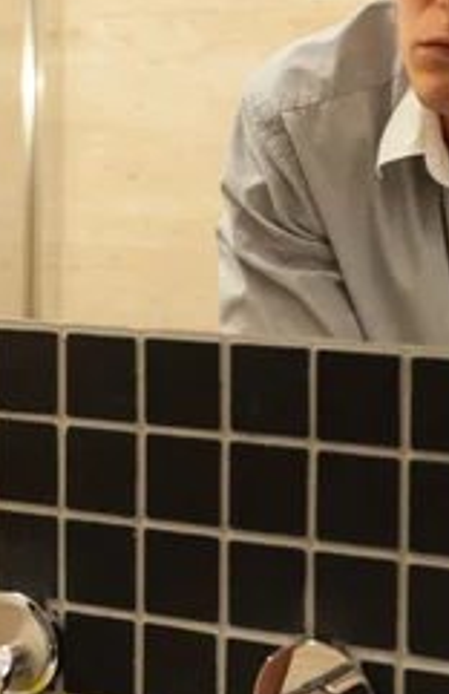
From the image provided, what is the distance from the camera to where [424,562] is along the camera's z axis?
1070 mm

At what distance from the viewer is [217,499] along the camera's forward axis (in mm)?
1139

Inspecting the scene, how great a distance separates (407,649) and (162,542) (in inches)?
7.1

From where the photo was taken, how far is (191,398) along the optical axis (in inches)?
45.3

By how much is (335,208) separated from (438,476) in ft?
0.60

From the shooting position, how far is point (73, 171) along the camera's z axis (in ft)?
3.97

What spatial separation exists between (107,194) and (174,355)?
0.13 metres

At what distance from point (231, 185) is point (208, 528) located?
22 cm

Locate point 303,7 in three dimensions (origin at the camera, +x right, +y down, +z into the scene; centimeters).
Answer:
(5, -22, 111)

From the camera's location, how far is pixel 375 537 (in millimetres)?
1086

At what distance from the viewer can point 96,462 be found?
1.19 metres

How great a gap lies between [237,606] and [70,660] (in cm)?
14

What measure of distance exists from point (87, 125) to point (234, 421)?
0.23 m

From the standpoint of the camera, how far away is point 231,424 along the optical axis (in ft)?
3.72

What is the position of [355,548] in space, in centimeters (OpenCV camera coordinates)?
(8, 12, 109)

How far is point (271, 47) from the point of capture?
1123mm

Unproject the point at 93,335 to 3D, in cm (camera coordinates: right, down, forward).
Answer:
(-9, -1, 119)

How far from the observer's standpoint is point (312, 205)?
113 centimetres
